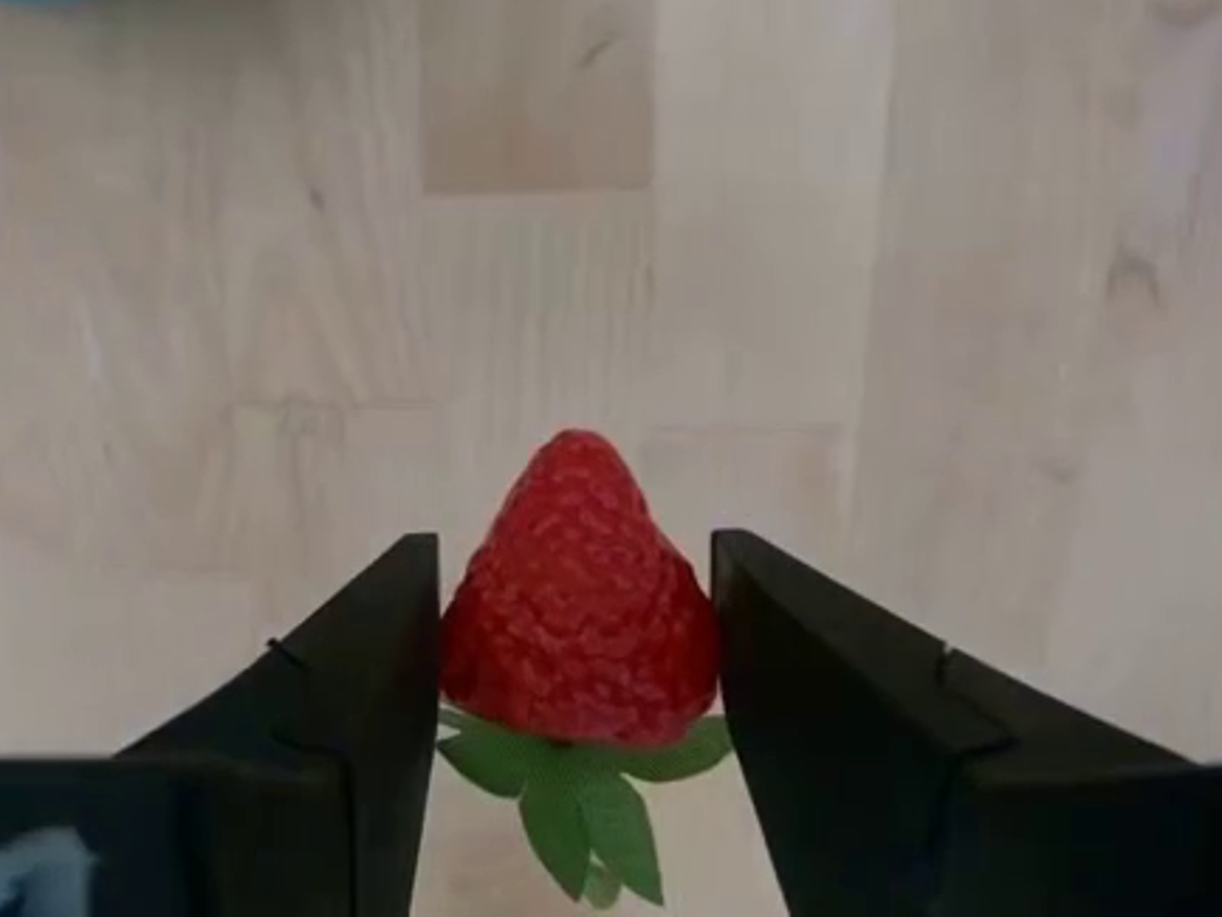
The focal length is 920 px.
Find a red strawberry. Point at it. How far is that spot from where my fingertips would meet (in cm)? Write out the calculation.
Where the fingertips would meet: at (575, 568), depth ≈ 10.9 cm
Red strawberry: at (579, 650), depth ≈ 9.1 cm
Ahead = object depth - fingertip depth = 9.1 - 10.9 = -1.8 cm
Right of the fingertips ≈ -0.1 cm
Down from the fingertips ≈ 0.5 cm
Total distance = sqrt(ahead^2 + right^2 + down^2) = sqrt((-1.8)^2 + (-0.1)^2 + 0.5^2) = 1.9 cm
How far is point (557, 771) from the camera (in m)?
0.094
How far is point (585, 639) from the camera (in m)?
0.091
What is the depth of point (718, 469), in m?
0.205
